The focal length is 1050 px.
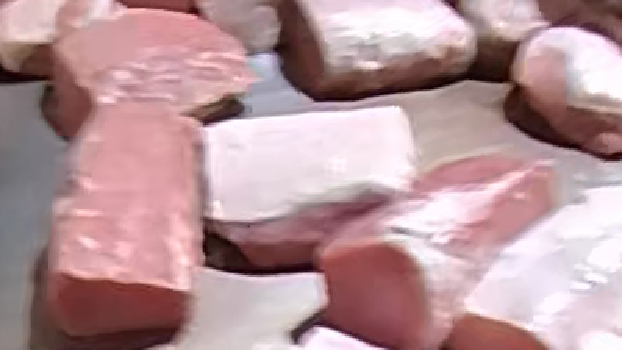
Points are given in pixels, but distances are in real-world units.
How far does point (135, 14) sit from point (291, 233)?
11.36 inches

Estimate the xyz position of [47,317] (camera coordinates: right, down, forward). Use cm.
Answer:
(-17.5, 9.5, 69.7)

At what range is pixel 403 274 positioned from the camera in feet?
2.15

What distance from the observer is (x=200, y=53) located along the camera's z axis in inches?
34.86

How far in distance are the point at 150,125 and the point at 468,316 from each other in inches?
11.60

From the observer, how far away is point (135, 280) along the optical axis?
26.58 inches

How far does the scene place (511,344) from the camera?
63.2 centimetres

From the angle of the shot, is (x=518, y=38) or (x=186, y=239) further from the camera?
(x=518, y=38)

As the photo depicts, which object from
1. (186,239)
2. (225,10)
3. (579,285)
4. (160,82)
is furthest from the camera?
(225,10)

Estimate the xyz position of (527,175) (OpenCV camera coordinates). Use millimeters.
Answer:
(148, 1, 712)

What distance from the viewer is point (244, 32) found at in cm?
94.6

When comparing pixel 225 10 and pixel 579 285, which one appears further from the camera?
pixel 225 10

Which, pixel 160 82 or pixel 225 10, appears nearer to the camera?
pixel 160 82

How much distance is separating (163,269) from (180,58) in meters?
0.24

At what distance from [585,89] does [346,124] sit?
0.21 meters

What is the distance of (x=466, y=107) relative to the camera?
92.6 cm

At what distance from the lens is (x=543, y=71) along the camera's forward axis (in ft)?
2.91

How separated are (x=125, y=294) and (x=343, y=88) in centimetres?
31.0

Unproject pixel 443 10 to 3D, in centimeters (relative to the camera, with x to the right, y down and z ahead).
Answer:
(11.8, -14.7, 93.1)

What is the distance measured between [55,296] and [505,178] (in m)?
0.31

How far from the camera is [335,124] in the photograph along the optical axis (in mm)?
785

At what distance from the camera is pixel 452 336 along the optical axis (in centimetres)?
65.6

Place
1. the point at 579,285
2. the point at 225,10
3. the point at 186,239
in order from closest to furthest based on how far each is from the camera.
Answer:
the point at 579,285
the point at 186,239
the point at 225,10
